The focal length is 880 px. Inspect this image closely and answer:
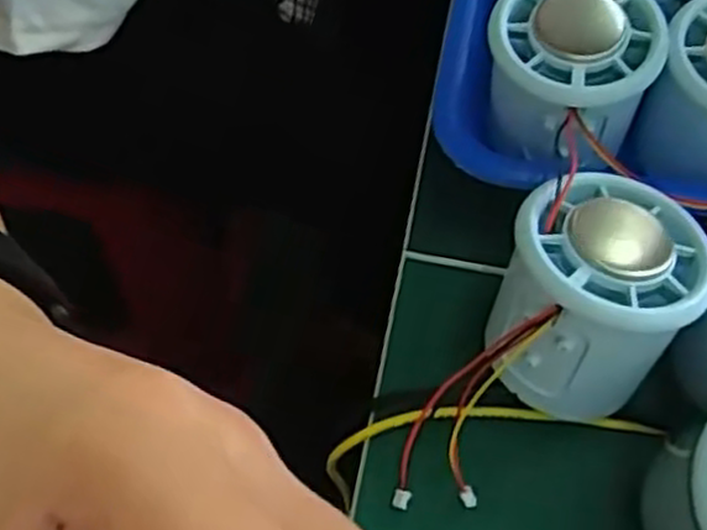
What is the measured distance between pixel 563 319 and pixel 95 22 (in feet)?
1.264

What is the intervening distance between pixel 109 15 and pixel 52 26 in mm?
40

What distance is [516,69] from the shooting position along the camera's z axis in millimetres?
272

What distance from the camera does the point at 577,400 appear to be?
0.263m

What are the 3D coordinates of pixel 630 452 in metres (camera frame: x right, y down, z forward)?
(0.087, 0.059, 0.277)

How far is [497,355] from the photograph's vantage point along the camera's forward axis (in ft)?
0.834

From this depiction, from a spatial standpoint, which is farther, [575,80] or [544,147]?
[544,147]

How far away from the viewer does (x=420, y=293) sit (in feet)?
1.032

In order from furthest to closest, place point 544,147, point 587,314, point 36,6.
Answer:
point 36,6, point 544,147, point 587,314

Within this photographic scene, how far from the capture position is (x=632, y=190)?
0.258m

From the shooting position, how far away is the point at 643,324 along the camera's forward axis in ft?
0.750

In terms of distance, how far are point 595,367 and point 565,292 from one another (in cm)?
2.9

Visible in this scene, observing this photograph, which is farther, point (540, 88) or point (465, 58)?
point (465, 58)

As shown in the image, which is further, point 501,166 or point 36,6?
point 36,6

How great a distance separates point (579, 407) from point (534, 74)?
0.338 feet

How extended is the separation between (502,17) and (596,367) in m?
0.116

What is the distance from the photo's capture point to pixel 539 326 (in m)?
0.244

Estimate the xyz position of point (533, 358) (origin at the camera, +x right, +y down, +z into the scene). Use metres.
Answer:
(0.053, 0.027, 0.257)

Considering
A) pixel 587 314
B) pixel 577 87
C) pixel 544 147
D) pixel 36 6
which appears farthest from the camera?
pixel 36 6

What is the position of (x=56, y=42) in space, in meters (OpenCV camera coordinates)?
(-0.172, -0.129, 0.511)

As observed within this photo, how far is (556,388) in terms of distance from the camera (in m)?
0.260

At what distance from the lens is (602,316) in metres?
0.230
